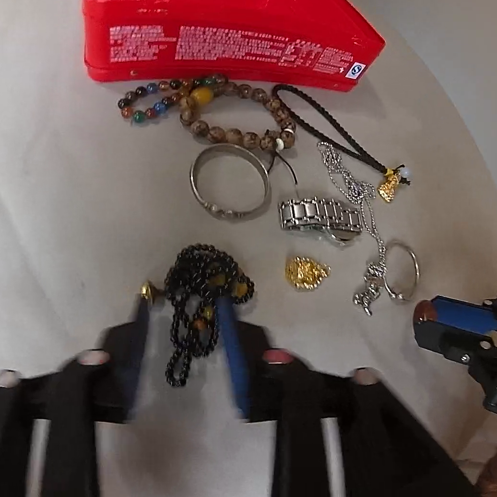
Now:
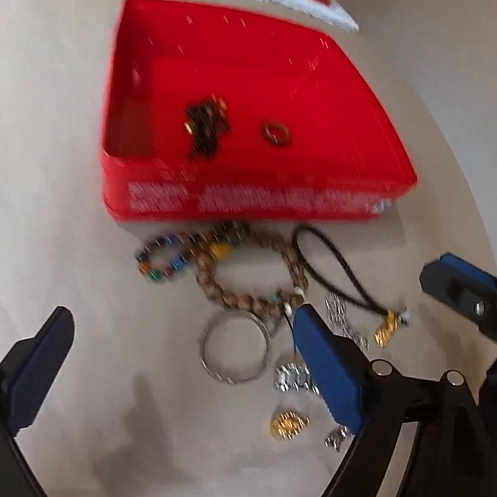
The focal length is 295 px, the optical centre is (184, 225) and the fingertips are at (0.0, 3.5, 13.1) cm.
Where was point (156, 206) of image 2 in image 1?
[134, 53]
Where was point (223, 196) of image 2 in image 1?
[197, 40]
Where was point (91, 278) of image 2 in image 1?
[73, 126]
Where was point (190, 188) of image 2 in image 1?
[166, 30]
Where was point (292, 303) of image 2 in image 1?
[283, 138]
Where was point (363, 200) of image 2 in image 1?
[335, 57]
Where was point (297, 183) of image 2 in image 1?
[268, 31]
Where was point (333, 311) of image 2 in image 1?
[329, 160]
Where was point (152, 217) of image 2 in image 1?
[131, 73]
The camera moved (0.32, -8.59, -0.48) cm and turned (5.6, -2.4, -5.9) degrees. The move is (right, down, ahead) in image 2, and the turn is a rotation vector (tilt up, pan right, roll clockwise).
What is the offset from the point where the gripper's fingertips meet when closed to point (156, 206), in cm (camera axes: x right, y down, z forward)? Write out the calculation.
Same point in image 1: (134, 53)
Lens distortion: too large to triangulate
Depth by eye ≈ 18.4 cm
Right of the camera = (x − centre x) × depth ÷ focal length = (156 − 184) × 18.4 ÷ 295 = -1.7 cm
Down from the camera = (y − centre y) × depth ÷ focal length = (206 − 225) × 18.4 ÷ 295 = -1.2 cm
From the fingertips = (right, down, depth) − fingertips = (-1.7, -1.2, 18.4) − (0.0, 3.5, 13.1) = (-1.7, -4.7, 5.3) cm
Between the fingers? no
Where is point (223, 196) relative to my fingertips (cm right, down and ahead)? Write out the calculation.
Same point in image 1: (197, 40)
Lens distortion: too large to triangulate
Depth by eye ≈ 18.0 cm
Right of the camera = (x − centre x) × depth ÷ focal length = (223 − 184) × 18.0 ÷ 295 = 2.4 cm
Down from the camera = (y − centre y) × depth ÷ focal length = (196 − 225) × 18.0 ÷ 295 = -1.8 cm
From the fingertips = (right, down, depth) − fingertips = (2.4, -1.8, 18.0) − (0.0, 3.5, 13.1) = (2.4, -5.3, 4.9) cm
Between the fingers? no
